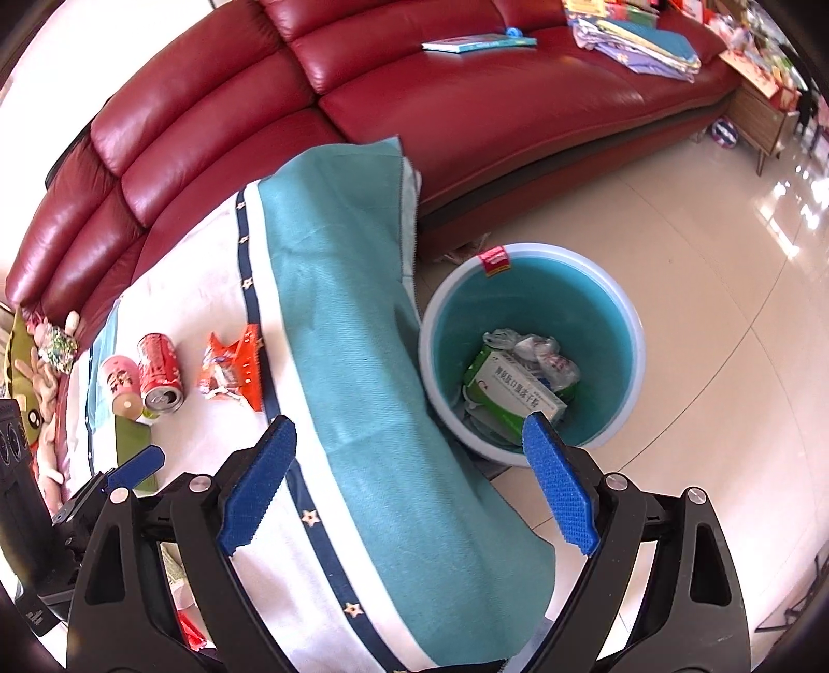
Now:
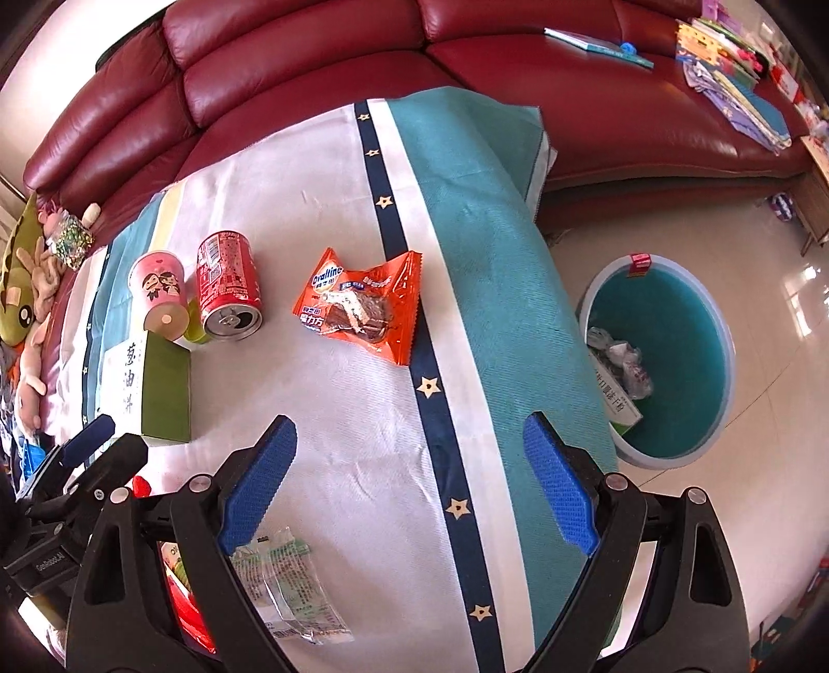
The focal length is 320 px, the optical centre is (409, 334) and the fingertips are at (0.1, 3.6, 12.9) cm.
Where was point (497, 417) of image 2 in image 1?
[326, 441]
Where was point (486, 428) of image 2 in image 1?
[319, 451]
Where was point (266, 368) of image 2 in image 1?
[190, 429]
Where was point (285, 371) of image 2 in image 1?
[200, 429]
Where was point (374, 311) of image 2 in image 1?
[229, 376]
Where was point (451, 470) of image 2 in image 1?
[299, 487]
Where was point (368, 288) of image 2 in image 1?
[227, 360]
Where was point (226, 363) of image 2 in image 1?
[169, 430]
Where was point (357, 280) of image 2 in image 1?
[220, 355]
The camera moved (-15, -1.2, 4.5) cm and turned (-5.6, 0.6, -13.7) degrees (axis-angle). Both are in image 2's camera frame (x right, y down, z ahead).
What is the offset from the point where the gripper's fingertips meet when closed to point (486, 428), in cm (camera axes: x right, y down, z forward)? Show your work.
In image 1: (319, 451)
Lens distortion: too large to triangulate
Depth ≈ 20.8 cm
Right of the camera ≈ 5.2 cm
Down from the camera ≈ 6.5 cm
From the fingertips = (right, down, depth) - fingertips = (5.2, 6.5, 20.8) - (0.1, 3.6, 12.9) = (5.1, 2.9, 7.9) cm
Would the fingertips close on that exact spot? no
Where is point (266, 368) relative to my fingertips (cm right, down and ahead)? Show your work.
In image 1: (190, 429)
Lens distortion: too large to triangulate
Depth ≈ 25.2 cm
Right of the camera ≈ -12.2 cm
Down from the camera ≈ 2.9 cm
From the fingertips = (right, down, depth) - fingertips = (-12.2, 2.9, 25.2) - (0.1, 3.6, 12.9) = (-12.3, -0.7, 12.3) cm
Would the fingertips close on that exact spot? no
